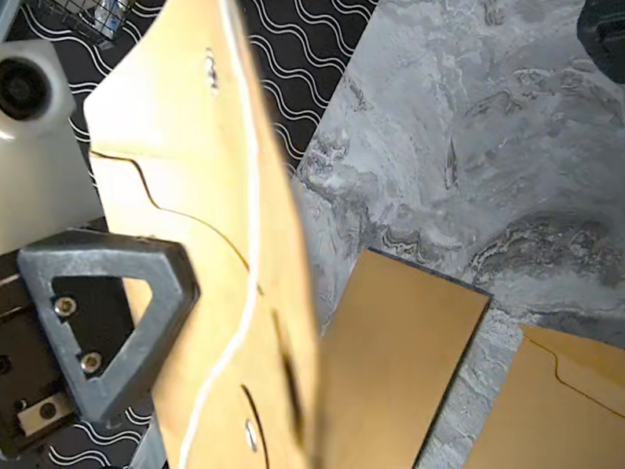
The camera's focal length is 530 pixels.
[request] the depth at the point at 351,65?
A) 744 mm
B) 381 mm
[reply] A)
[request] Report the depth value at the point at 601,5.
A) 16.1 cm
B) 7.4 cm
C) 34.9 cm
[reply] C)
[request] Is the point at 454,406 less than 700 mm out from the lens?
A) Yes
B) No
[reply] A)
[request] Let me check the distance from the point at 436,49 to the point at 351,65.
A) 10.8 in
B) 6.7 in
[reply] B)
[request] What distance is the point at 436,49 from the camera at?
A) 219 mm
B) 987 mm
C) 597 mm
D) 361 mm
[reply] C)
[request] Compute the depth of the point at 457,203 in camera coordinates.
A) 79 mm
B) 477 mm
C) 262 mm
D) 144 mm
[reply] B)
